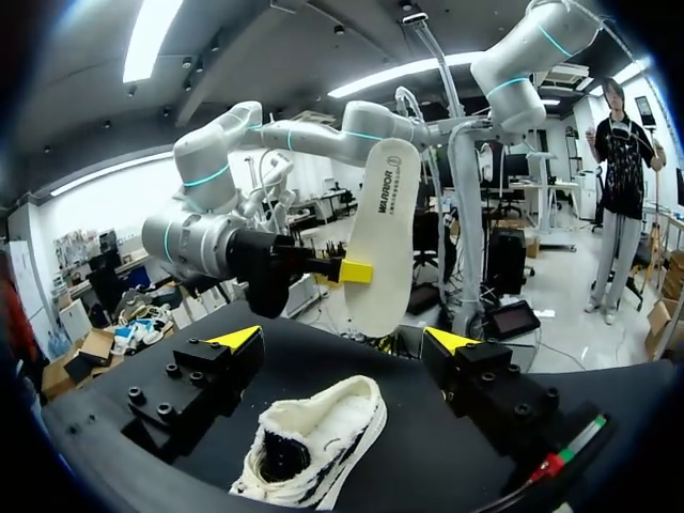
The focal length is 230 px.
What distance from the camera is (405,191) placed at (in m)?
0.255

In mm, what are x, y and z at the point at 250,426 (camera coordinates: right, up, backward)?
(-132, -249, -225)

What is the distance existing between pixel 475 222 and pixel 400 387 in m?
0.780

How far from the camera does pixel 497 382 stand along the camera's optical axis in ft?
0.176

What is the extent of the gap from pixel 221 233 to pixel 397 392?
327mm

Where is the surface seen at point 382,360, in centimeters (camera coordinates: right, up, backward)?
(6.2, -18.0, -33.5)

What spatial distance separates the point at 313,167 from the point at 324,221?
1639mm

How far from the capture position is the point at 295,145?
0.545 metres

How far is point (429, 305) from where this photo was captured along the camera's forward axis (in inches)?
45.82

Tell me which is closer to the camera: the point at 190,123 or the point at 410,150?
the point at 410,150

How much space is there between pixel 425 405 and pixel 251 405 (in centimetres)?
25.4

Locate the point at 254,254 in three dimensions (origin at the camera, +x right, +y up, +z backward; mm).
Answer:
(-111, -6, -266)

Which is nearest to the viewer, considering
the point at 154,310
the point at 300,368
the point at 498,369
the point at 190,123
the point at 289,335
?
the point at 498,369

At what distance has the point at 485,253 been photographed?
3.950 ft

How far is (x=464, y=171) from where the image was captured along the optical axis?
75.0 centimetres

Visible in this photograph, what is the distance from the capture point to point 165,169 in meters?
3.233

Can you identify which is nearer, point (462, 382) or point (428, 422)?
point (462, 382)

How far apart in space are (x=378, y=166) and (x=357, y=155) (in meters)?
0.313

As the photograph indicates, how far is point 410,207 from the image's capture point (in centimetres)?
25.5

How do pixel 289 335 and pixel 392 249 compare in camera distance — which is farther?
pixel 289 335

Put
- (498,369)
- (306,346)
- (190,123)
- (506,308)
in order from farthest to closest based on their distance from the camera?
(190,123)
(506,308)
(306,346)
(498,369)

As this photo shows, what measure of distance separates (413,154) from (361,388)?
301mm

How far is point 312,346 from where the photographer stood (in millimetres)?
400
